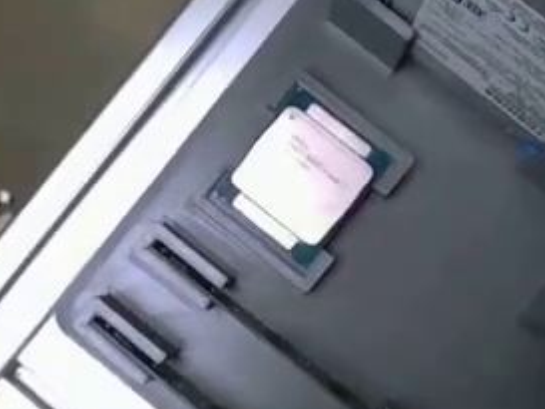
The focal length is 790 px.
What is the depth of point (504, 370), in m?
0.300
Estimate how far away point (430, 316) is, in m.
0.302
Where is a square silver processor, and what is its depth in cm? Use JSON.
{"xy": [300, 172], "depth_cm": 29.2}
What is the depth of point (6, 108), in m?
1.186
